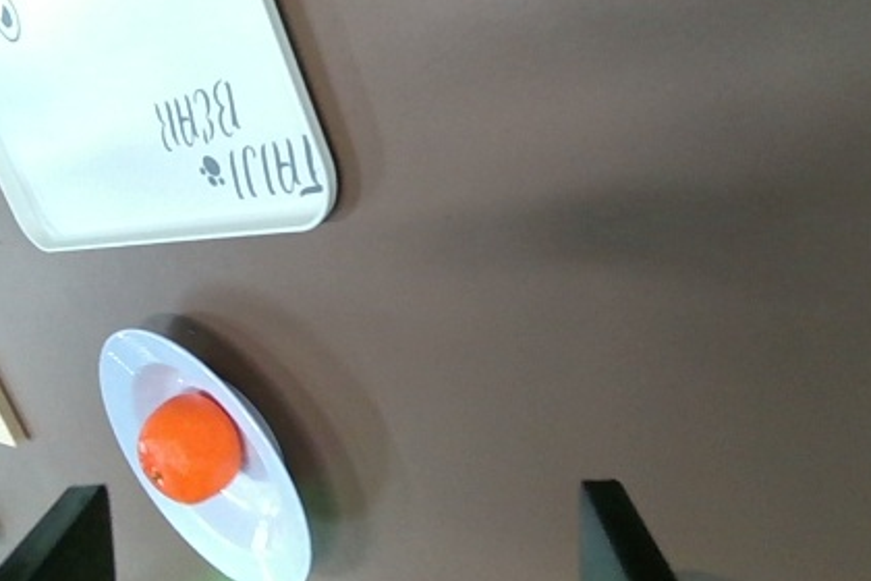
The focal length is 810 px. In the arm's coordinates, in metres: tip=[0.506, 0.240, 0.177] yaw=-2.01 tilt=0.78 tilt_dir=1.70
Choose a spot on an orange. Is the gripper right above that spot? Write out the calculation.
Orange: at (191, 449)
Spot straight below the gripper: (692, 175)
Offset right in the image ~ -0.277 m
Offset up in the image ~ -0.274 m
Image right, in the arm's axes = (cos(yaw), sin(yaw)) = (cos(-2.01), sin(-2.01)) = (-0.425, -0.905)
Image up, in the arm's axes = (-sin(yaw), cos(yaw)) = (0.905, -0.425)
Move = offset right * image right + offset up * image up = -0.277 * (-0.425, -0.905) + (-0.274) * (0.905, -0.425) = (-0.130, 0.367) m
Target = tip + move = (0.506, 0.240) + (-0.130, 0.367) = (0.376, 0.607) m
Distance to move = sqrt((-0.130)**2 + 0.367**2) = 0.389 m
Lined up (within 0.02 m)? 0.389 >= 0.02, so no
